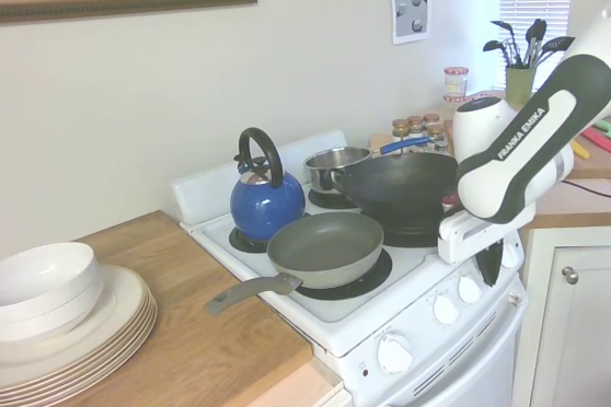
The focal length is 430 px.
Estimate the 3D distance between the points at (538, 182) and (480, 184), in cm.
7.6
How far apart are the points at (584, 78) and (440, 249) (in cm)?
37.8
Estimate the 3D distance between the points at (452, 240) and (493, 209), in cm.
15.9
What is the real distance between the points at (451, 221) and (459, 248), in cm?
5.0
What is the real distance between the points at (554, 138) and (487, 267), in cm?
36.7
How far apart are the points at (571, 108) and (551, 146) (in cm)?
4.6
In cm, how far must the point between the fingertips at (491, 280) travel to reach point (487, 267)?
5.0
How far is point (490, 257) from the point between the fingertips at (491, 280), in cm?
6.6
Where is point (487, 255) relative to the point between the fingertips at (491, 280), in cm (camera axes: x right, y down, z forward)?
-2.0, -5.6, -4.3
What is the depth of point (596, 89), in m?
0.422
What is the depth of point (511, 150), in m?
0.505
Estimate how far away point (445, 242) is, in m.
0.701
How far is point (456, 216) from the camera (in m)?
0.701
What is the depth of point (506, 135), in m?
0.507
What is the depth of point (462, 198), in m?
0.582
